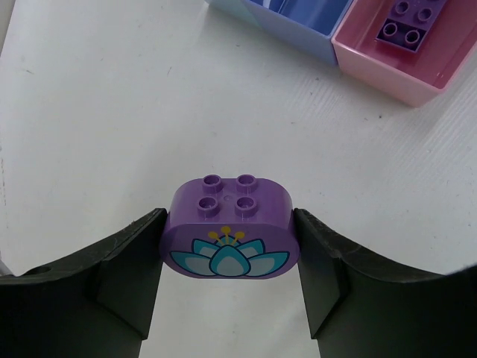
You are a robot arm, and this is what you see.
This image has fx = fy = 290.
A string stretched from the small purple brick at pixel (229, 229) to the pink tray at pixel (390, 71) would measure 141 millimeters.
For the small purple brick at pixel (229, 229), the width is 55 millimeters.
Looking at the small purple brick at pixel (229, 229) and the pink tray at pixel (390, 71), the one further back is the pink tray.
